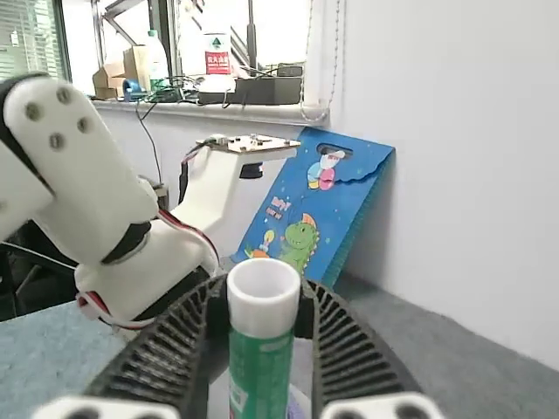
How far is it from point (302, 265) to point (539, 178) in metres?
0.31

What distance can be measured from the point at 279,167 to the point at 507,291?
0.43m

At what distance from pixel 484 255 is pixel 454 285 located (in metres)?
0.06

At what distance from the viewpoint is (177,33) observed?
1.34m

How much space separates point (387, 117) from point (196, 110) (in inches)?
20.84

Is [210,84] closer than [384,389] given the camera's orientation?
No

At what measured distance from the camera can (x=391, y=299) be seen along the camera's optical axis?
59.0 cm

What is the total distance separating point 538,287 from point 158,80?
123.5 cm

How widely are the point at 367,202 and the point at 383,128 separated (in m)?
0.11

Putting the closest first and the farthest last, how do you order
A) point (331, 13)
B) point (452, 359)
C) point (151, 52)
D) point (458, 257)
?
point (452, 359) → point (458, 257) → point (331, 13) → point (151, 52)

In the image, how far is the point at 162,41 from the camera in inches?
52.91

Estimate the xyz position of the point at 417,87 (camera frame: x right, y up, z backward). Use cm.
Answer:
(16.9, 16.1, -51.8)

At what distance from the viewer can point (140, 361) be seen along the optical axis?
0.284 feet

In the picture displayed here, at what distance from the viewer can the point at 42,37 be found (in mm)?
2156

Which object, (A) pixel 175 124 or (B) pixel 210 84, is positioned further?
(A) pixel 175 124

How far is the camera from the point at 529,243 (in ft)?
1.46

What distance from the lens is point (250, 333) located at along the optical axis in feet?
0.38

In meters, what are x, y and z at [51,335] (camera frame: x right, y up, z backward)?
(-0.304, -0.161, -0.507)

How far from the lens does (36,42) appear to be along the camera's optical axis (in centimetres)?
214.4

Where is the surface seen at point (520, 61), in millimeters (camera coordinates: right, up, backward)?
(248, 159, -422)

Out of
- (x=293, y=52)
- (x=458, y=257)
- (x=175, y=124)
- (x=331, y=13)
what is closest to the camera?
(x=458, y=257)

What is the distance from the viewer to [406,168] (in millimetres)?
550
